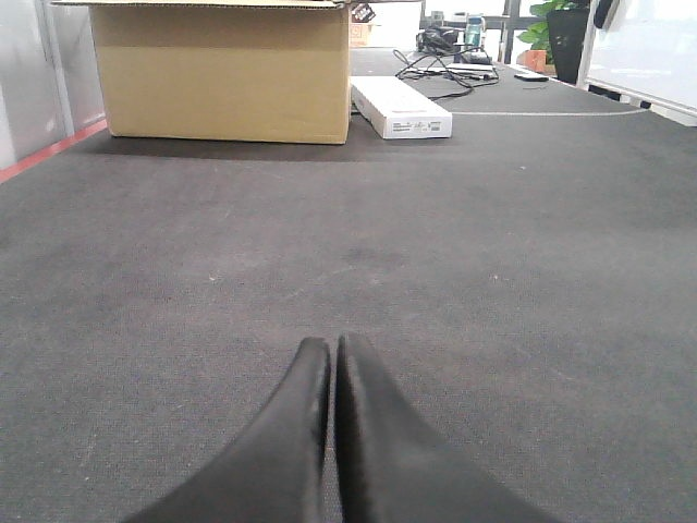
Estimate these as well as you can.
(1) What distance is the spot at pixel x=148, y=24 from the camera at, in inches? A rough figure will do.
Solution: About 37 in from the camera.
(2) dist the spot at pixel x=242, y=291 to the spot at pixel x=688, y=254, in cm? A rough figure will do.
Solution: 48 cm or so.
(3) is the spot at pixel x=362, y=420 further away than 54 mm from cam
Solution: Yes.
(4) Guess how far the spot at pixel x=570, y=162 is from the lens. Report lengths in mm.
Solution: Approximately 909 mm.
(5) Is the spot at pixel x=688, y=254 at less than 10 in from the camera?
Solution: No.
